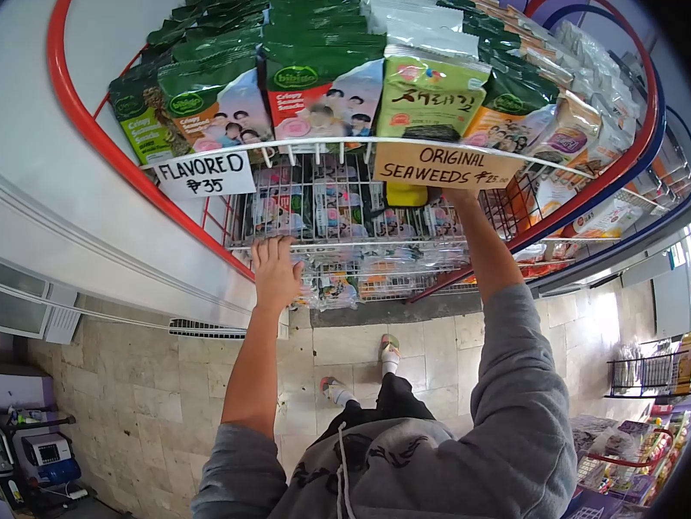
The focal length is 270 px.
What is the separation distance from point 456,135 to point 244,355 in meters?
0.418

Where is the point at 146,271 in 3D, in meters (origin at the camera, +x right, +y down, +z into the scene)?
(-0.250, 0.014, 0.267)

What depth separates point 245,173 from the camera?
0.795 feet

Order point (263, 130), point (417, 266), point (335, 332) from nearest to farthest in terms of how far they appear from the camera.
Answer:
point (263, 130)
point (417, 266)
point (335, 332)

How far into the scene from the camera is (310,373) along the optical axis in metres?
1.301

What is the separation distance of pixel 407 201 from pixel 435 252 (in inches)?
7.34

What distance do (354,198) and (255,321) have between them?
1.219 feet

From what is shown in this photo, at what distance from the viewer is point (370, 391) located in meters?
1.267

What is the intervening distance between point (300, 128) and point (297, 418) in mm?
1419

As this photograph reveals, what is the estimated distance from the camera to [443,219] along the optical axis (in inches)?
25.09

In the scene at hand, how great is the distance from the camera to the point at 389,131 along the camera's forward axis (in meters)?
0.222

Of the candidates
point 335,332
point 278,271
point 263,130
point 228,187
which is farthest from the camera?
point 335,332

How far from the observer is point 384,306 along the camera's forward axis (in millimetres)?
1414

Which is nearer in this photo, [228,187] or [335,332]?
[228,187]

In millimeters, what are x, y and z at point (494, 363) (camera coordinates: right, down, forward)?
(180, 120, 263)

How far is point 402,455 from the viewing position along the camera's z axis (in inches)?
10.56

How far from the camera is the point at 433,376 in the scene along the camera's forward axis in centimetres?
133.0

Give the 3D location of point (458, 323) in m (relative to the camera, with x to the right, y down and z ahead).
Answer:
(0.659, 0.362, 1.406)

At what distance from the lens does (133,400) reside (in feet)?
3.773

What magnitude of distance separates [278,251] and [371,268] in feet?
1.396

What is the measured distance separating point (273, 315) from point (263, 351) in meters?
0.070

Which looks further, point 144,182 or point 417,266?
point 417,266
